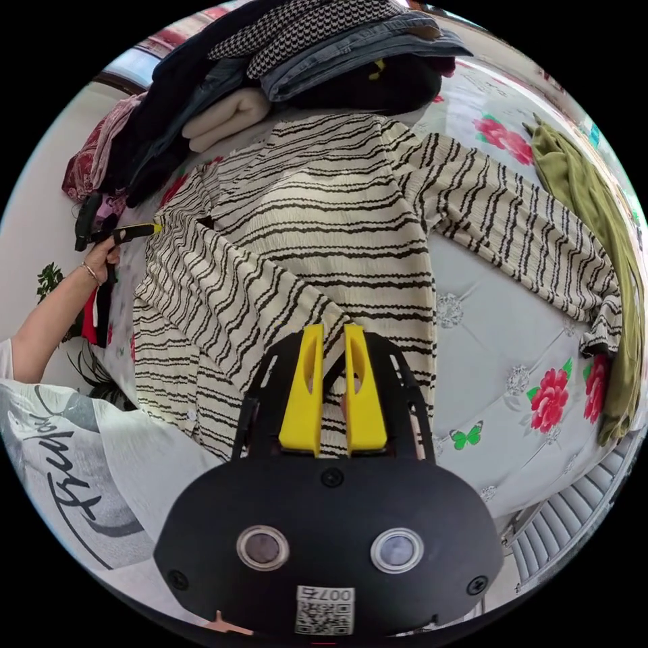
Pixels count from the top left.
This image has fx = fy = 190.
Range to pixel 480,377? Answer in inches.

5.1

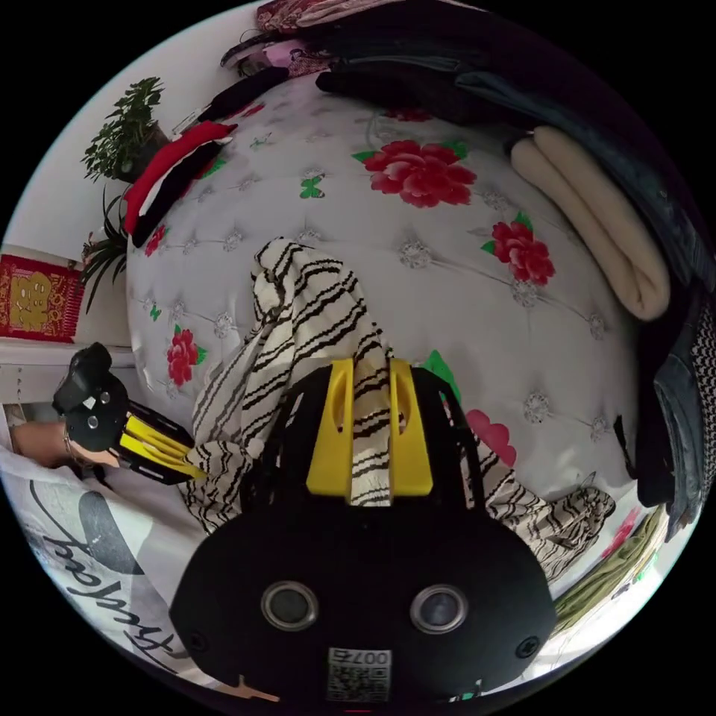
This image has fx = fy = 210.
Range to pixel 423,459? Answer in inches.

2.6

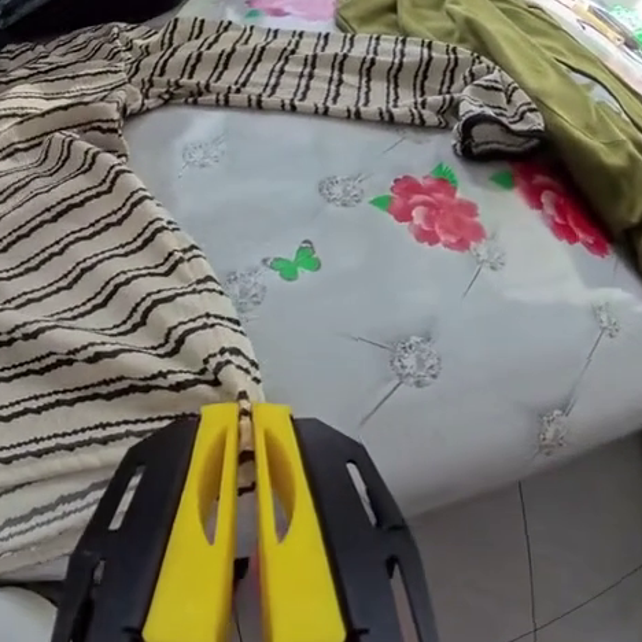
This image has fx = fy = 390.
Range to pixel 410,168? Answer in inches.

11.6

